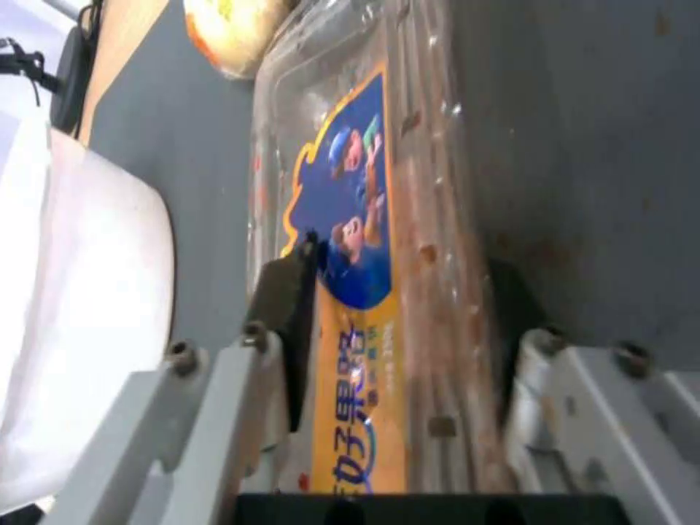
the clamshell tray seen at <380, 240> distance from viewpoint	121mm
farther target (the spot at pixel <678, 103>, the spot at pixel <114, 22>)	the spot at pixel <114, 22>
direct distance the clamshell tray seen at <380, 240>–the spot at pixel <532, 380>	57mm
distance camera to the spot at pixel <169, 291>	258mm
